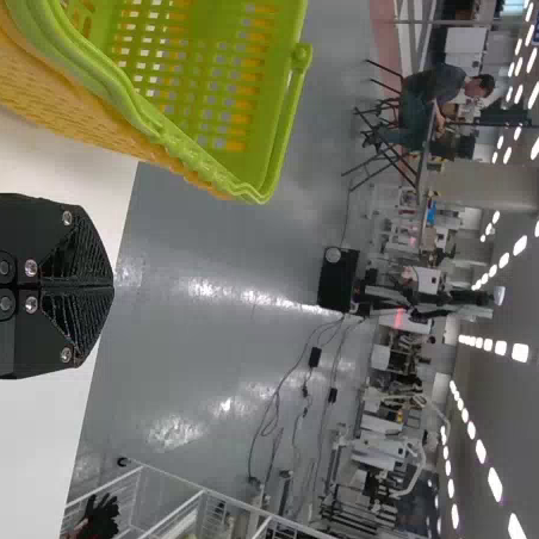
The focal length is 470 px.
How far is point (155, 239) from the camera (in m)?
1.860
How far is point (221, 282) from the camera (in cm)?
248.6
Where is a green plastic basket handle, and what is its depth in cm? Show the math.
Position in the image: (303, 50)
Edges: (266, 200), (305, 43)
Size in pixels = sqrt((305 - 266)^2 + (200 - 43)^2) = 162 px
Physical size ≈ 13.9 cm
Distance from the camera = focal length * physical size / size in pixels = 470 * 13.9 / 162 = 40.3 cm
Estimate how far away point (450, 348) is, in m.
9.829
